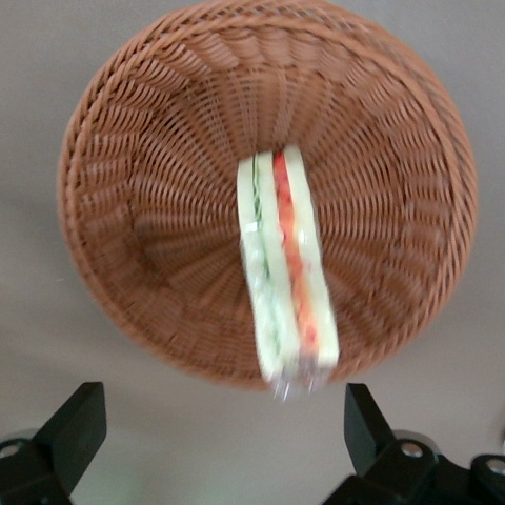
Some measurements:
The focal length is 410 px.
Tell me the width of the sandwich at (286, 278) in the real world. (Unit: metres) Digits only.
0.049

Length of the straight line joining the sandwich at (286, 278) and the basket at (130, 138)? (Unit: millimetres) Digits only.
158

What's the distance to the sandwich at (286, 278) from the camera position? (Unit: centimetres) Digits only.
25.7

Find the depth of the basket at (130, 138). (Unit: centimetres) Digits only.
30.3

